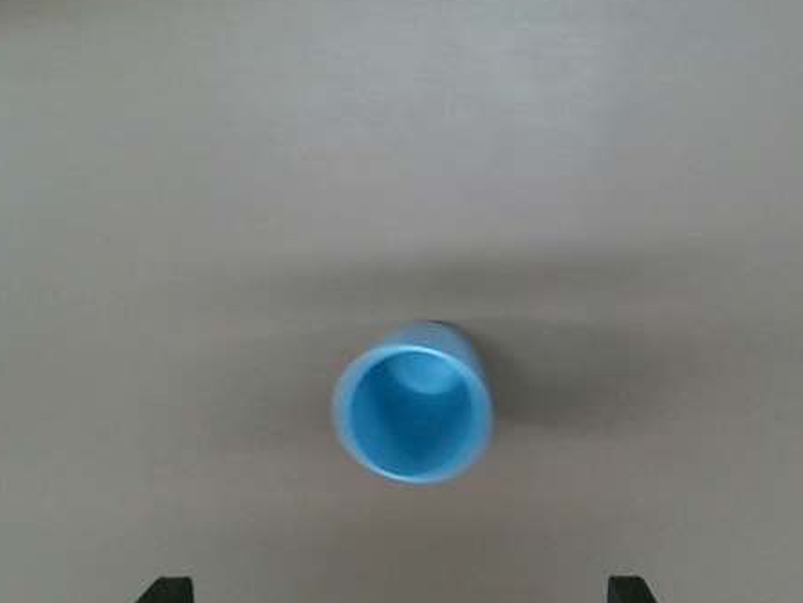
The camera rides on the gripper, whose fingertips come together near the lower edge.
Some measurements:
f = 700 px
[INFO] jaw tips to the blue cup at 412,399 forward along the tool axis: 30 cm
